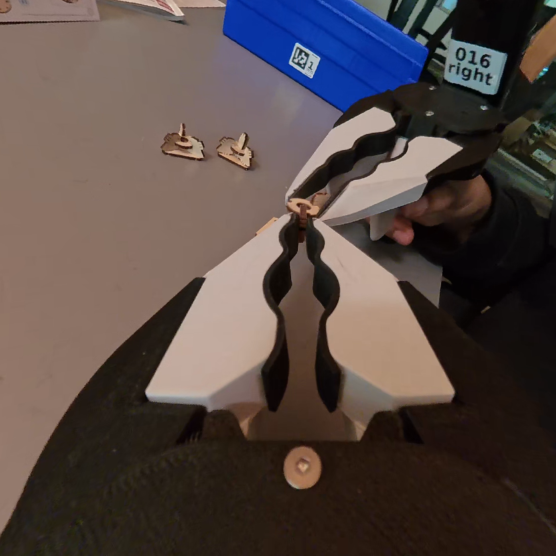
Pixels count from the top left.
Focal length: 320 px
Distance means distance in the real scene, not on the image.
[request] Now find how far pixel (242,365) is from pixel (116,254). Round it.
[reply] 6 inches
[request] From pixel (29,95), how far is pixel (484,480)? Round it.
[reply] 13 inches
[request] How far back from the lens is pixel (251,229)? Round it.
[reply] 9 inches
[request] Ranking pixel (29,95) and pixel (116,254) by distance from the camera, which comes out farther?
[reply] Pixel (29,95)
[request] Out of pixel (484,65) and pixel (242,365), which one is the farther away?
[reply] Pixel (484,65)
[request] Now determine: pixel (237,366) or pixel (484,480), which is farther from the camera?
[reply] Pixel (237,366)
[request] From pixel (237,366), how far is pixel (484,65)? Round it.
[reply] 9 inches
